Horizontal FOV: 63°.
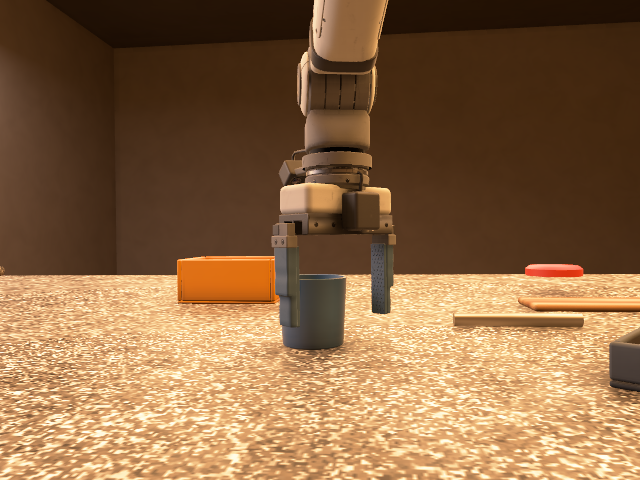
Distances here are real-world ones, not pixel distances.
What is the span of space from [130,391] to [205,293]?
1.740 feet

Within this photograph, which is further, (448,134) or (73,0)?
(448,134)

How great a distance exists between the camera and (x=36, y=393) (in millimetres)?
408

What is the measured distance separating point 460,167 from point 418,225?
39.12 inches

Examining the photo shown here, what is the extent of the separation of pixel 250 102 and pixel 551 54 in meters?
4.24

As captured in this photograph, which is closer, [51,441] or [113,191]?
[51,441]

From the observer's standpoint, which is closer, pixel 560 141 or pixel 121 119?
pixel 560 141

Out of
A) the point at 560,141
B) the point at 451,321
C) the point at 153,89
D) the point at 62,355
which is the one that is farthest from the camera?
the point at 153,89

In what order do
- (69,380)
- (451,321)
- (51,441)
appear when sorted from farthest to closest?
(451,321), (69,380), (51,441)

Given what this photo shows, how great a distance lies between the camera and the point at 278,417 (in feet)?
1.14

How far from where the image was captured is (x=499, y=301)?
3.056 ft

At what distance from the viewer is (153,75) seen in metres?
7.74

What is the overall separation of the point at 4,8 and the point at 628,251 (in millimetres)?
8094

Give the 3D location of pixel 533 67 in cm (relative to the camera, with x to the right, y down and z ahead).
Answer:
(293.5, -237.1, 716.7)

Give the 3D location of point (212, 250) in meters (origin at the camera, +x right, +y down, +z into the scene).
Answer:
(-1.582, 0.154, 7.672)

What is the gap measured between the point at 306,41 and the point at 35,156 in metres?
3.91

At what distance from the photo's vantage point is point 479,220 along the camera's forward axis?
7.26 metres

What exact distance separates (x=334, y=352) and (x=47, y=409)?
0.27 metres

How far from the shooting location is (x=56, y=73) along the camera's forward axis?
6.39 metres

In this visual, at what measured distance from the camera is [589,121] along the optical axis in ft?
23.28

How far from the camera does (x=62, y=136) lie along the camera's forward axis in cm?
650.2

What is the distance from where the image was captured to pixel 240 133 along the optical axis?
7610 millimetres

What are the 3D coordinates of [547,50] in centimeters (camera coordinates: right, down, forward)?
(311.7, -259.7, 714.5)
